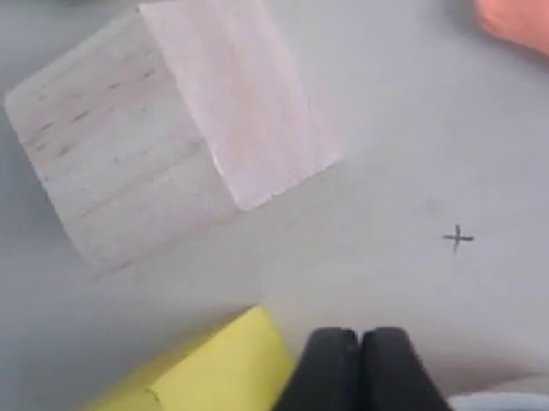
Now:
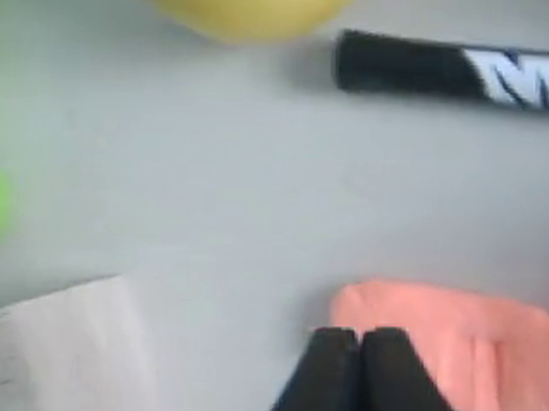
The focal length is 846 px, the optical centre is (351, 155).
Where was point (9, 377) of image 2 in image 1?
[151, 69]
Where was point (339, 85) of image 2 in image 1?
out of view
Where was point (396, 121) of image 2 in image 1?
out of view
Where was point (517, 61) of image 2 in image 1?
out of view
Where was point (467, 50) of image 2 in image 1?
out of view
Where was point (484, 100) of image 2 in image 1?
out of view
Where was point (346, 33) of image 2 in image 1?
out of view
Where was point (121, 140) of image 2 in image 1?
out of view
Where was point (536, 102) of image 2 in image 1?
out of view
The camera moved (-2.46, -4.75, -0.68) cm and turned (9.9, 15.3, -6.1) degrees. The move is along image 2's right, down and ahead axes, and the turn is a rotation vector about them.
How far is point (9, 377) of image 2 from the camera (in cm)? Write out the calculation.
Same point in image 1: (151, 69)
Lens distortion: small
Without the rotation = (151, 69) rotated by (-9.9, -15.3, 6.1) degrees = (-105, 179)
Shift in y = 179 - 377 = -198 px
Pixels from centre = 179 - 155 = 24 px
Depth = (focal length * move down - pixels from centre * move ahead) / shift = (846 * (-4.75) - 24 * (-0.68)) / (-198) = (-4018.5 - (-16.32)) / (-198) = -4002.18 / (-198) = 20.2 cm
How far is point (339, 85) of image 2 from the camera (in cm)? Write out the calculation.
Same point in image 1: out of view, so can't triangulate
Depth: about 23.5 cm
